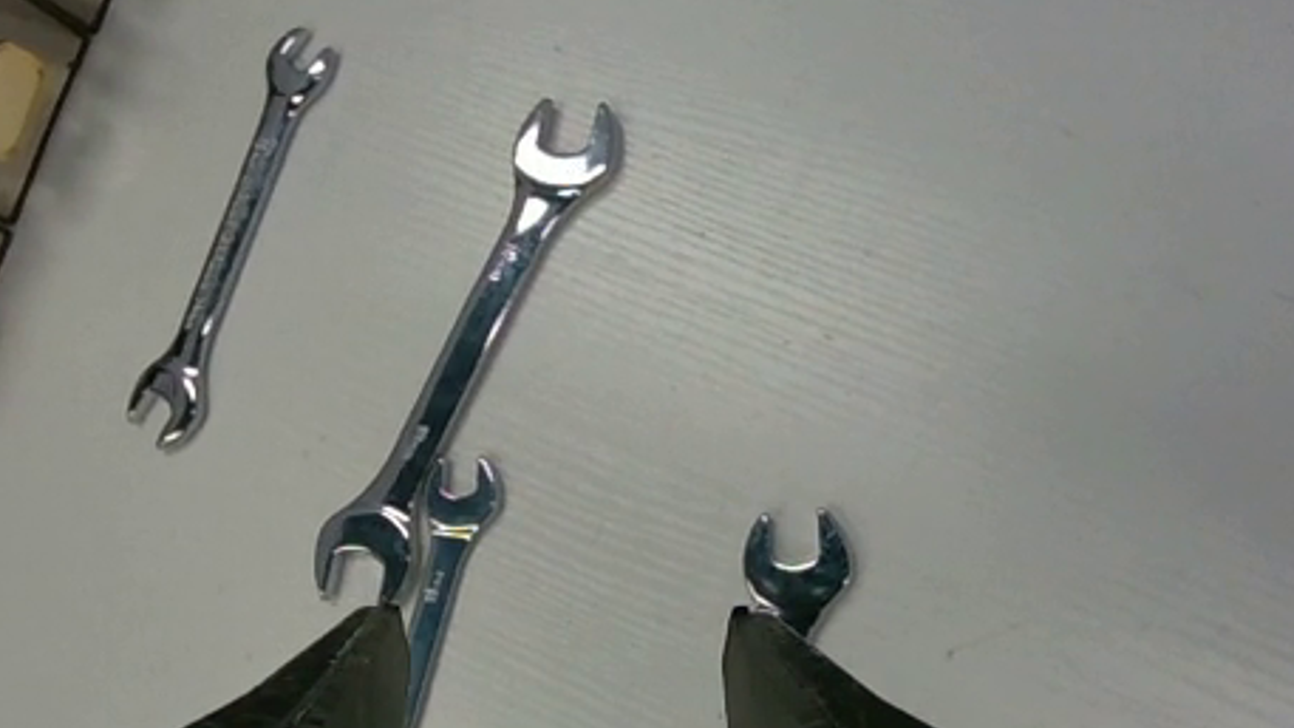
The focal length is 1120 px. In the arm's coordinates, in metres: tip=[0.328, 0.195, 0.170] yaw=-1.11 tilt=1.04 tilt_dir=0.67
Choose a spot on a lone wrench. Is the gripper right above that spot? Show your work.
Lone wrench: pixel (799, 596)
Spot straight below the gripper: (771, 640)
Gap right in the picture ~ 0.008 m
Gap up in the picture ~ 0.012 m
Picture right, in the arm's axes = (cos(yaw), sin(yaw)) = (cos(-1.11), sin(-1.11)) = (0.445, -0.896)
Picture up, in the arm's axes = (-sin(yaw), cos(yaw)) = (0.896, 0.445)
Move = gap right * picture right + gap up * picture up = 0.008 * (0.445, -0.896) + 0.012 * (0.896, 0.445) = (0.014, -0.002) m
Goal = tip + move = (0.328, 0.195) + (0.014, -0.002) = (0.342, 0.193) m
Distance to move = sqrt(0.014**2 + (-0.002)**2) = 0.014 m
Lined up (within 0.02 m)? 0.014 < 0.02, so yes
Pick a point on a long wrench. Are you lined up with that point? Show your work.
Long wrench: pixel (477, 338)
Spot straight below the gripper: (771, 640)
Gap right in the picture ~ -0.087 m
Gap up in the picture ~ 0.092 m
Picture right, in the arm's axes = (cos(yaw), sin(yaw)) = (cos(-1.11), sin(-1.11)) = (0.445, -0.896)
Picture up, in the arm's axes = (-sin(yaw), cos(yaw)) = (0.896, 0.445)
Move = gap right * picture right + gap up * picture up = -0.087 * (0.445, -0.896) + 0.092 * (0.896, 0.445) = (0.044, 0.119) m
Goal = tip + move = (0.328, 0.195) + (0.044, 0.119) = (0.372, 0.314) m
Distance to move = sqrt(0.044**2 + 0.119**2) = 0.127 m
Lined up (within 0.02 m)? 0.127 >= 0.02, so no
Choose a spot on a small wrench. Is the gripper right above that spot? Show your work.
Small wrench: pixel (233, 233)
Spot straight below the gripper: (771, 640)
Gap right in the picture ~ -0.178 m
Gap up in the picture ~ 0.138 m
Picture right, in the arm's axes = (cos(yaw), sin(yaw)) = (cos(-1.11), sin(-1.11)) = (0.445, -0.896)
Picture up, in the arm's axes = (-sin(yaw), cos(yaw)) = (0.896, 0.445)
Move = gap right * picture right + gap up * picture up = -0.178 * (0.445, -0.896) + 0.138 * (0.896, 0.445) = (0.044, 0.221) m
Goal = tip + move = (0.328, 0.195) + (0.044, 0.221) = (0.372, 0.416) m
Distance to move = sqrt(0.044**2 + 0.221**2) = 0.225 m
Lined up (within 0.02 m)? 0.225 >= 0.02, so no
